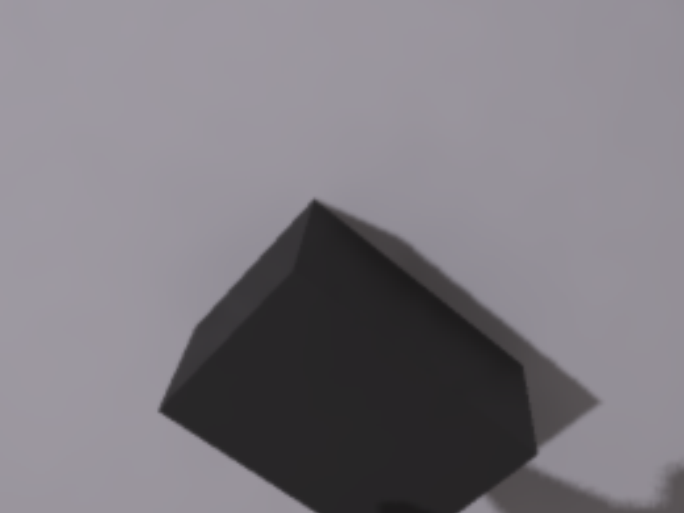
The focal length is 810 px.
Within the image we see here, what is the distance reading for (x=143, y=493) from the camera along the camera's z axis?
221 millimetres

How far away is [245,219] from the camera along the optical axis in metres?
0.18

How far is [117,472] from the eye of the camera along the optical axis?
0.22 metres

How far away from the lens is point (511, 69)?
0.16 metres

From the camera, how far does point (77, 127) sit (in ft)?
0.56

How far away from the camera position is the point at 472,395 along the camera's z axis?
0.16 metres

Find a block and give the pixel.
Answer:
(353, 388)
